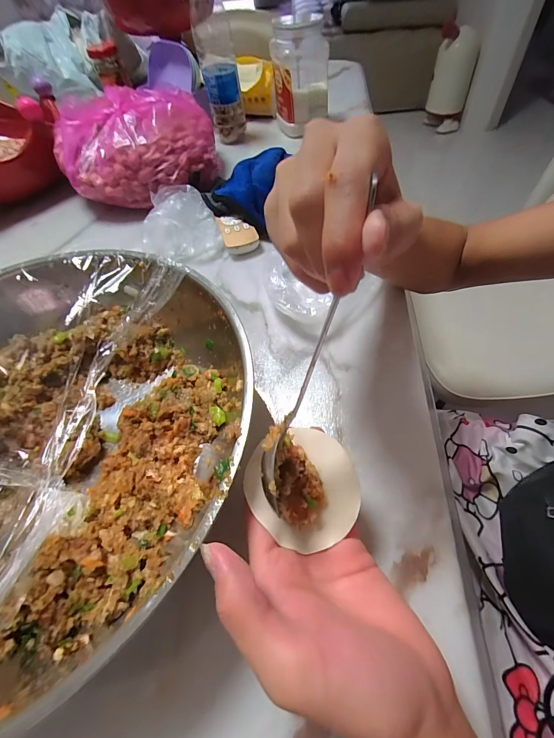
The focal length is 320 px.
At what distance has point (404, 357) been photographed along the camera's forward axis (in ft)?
1.04

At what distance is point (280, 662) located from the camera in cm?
12.8

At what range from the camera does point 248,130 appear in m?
0.64

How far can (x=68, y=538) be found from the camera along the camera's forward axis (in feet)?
0.79

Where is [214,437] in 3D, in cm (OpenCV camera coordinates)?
(-5.2, 5.9, 28.2)

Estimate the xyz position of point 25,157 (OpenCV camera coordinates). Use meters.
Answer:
(-0.373, -0.320, 0.496)

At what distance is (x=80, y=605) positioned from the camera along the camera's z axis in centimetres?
22.1

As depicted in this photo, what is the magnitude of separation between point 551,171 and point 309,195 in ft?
3.18

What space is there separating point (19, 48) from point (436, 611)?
1.11 meters

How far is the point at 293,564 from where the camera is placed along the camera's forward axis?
18.5 centimetres

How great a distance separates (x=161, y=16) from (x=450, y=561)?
37.50 inches

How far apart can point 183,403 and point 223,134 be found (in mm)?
566

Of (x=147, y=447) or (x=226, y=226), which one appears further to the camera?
(x=226, y=226)

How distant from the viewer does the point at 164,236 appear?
42.6cm

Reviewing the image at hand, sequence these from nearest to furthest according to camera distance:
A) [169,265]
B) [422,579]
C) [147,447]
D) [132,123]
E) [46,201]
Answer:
[422,579] → [147,447] → [169,265] → [132,123] → [46,201]

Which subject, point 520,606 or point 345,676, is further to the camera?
point 520,606

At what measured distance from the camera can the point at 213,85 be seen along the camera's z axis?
0.53 metres

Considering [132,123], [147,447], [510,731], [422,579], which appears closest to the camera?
[422,579]

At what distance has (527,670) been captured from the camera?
1.171 feet

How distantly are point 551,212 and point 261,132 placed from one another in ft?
1.89

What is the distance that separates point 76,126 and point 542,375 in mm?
914

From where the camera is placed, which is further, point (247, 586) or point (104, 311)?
point (104, 311)

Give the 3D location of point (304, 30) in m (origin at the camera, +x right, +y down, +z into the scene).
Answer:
(0.047, -0.551, 0.496)
